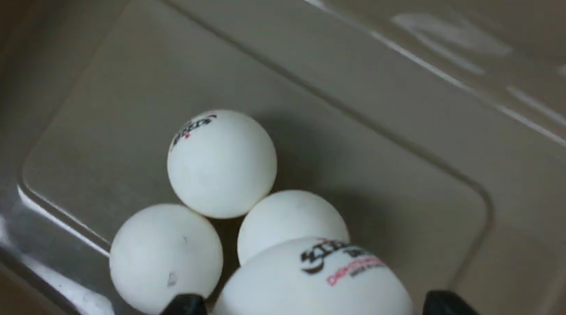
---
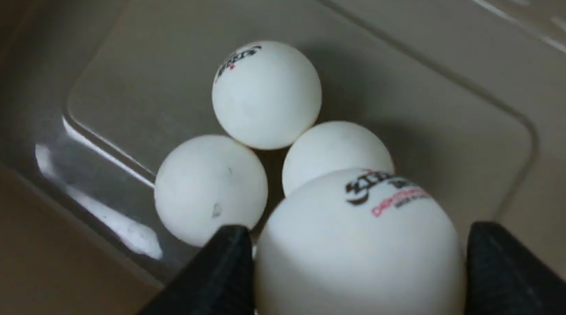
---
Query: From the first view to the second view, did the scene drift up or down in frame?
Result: up
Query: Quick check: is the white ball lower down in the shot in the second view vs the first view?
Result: no
